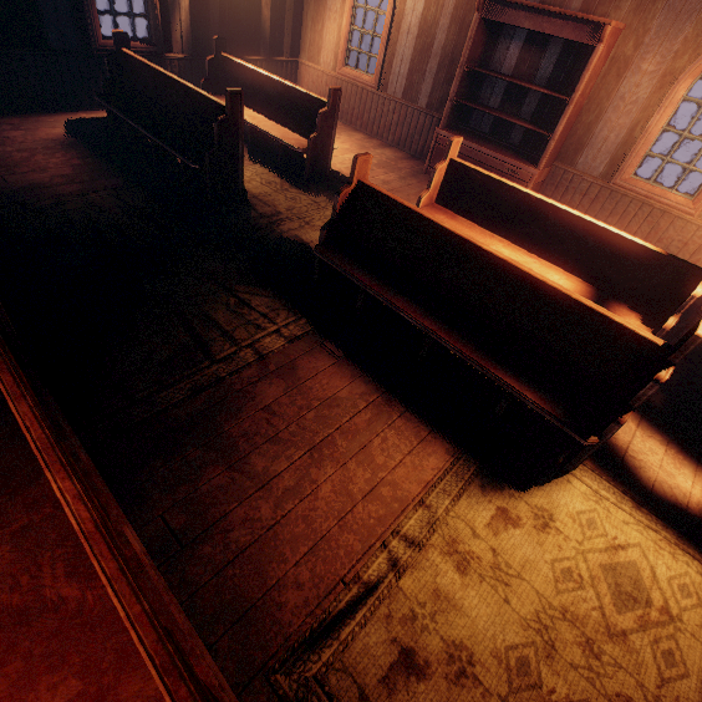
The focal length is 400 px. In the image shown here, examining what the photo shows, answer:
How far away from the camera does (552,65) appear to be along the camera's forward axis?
5941 millimetres

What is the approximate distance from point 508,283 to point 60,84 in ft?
25.3

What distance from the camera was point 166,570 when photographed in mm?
2219

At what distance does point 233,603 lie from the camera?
218 cm

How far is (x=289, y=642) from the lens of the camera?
2.12 meters

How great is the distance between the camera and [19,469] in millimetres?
1932

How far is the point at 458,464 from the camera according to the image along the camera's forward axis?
3038 mm

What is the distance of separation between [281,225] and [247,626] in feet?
13.8

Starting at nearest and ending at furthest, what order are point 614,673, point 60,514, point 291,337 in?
point 60,514 → point 614,673 → point 291,337

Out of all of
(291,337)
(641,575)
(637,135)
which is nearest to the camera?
(641,575)

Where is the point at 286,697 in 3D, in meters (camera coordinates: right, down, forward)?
(-0.31, 1.63, 1.96)

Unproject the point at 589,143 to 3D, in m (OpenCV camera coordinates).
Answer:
(3.66, -3.20, 6.08)

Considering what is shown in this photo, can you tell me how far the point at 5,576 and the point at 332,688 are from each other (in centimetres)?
155

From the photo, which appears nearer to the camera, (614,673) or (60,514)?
(60,514)

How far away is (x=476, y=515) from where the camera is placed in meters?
2.77

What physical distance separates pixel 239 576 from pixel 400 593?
0.91 metres

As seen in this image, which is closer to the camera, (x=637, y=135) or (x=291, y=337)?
(x=291, y=337)

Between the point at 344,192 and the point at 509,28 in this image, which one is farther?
the point at 509,28

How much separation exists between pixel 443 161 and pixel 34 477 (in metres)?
4.92

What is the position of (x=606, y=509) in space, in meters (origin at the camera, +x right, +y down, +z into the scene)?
(1.85, 1.14, 3.00)

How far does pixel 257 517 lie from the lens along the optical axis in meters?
2.51

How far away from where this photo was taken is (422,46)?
705cm

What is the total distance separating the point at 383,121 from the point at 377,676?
8.91 m
